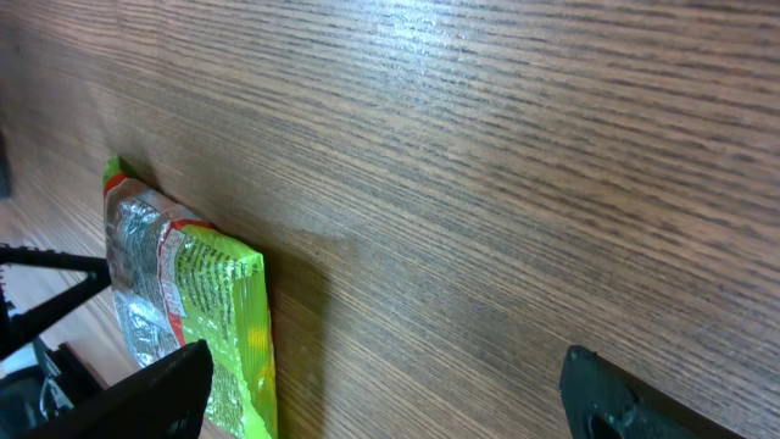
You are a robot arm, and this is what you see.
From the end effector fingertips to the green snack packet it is 0.13 m.
